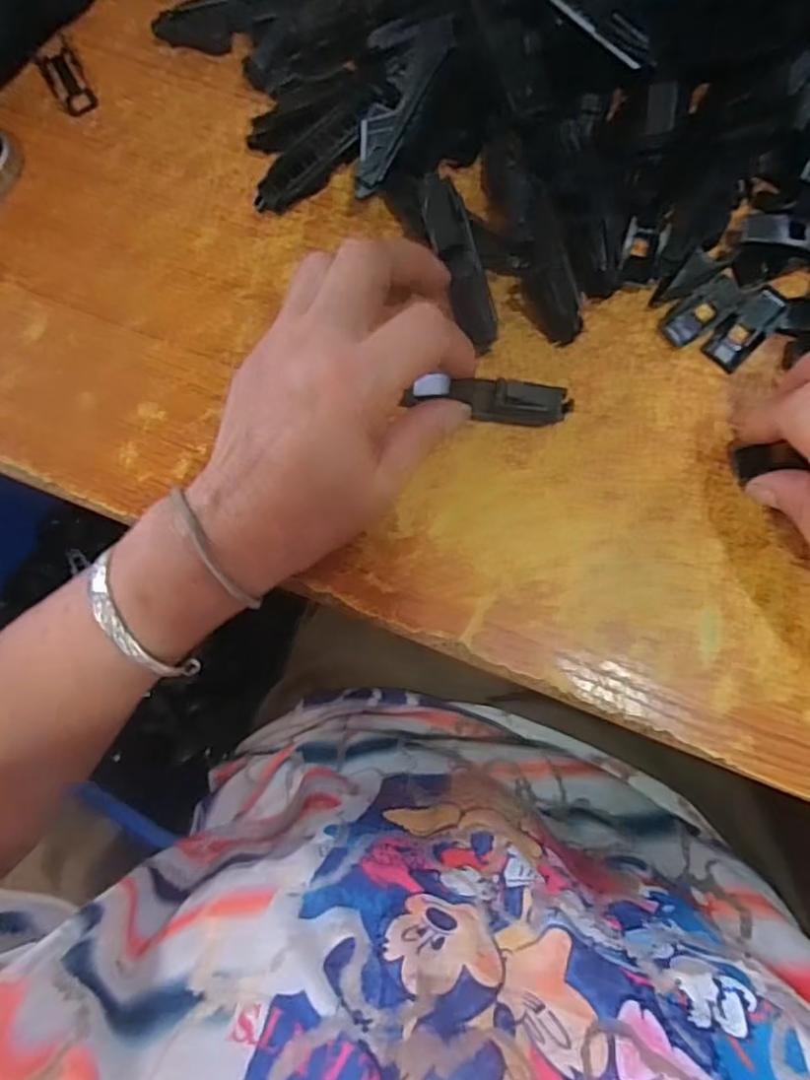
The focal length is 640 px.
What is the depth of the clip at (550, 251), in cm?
29.5
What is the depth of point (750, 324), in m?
0.298
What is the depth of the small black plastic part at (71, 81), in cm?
34.1
